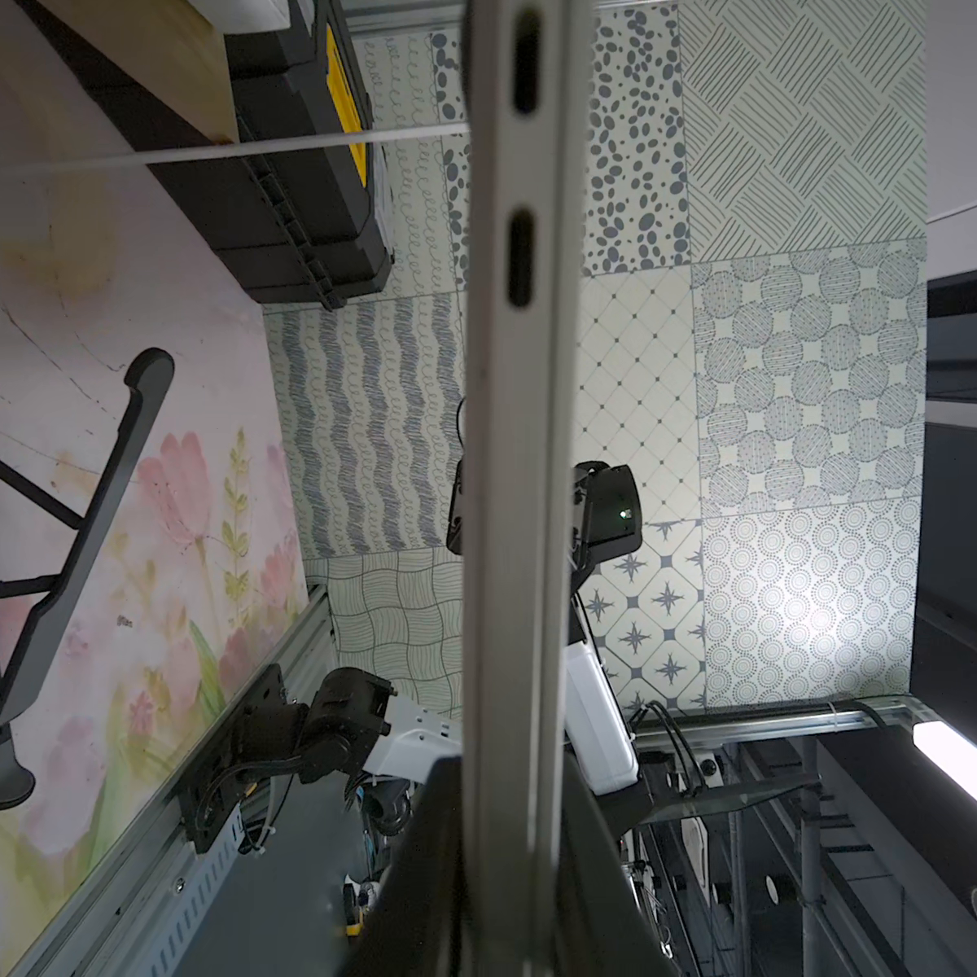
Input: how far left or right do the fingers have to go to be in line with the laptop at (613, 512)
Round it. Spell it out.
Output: nine centimetres right
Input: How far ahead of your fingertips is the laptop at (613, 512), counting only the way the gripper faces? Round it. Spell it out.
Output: thirty-five centimetres
